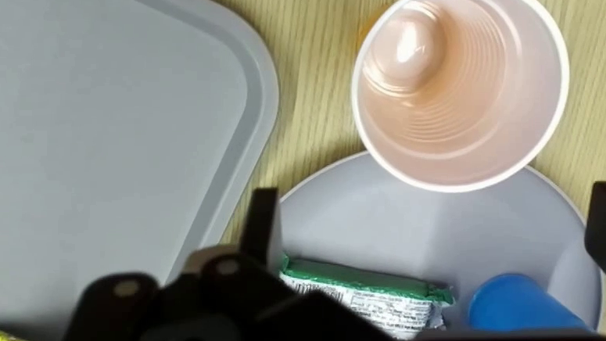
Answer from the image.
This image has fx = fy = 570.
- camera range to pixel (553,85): 24 centimetres
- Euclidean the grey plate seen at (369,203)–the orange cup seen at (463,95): 10 centimetres
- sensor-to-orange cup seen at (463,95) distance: 32 centimetres
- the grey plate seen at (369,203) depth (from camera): 38 centimetres
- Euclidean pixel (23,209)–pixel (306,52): 20 centimetres
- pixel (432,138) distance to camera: 30 centimetres
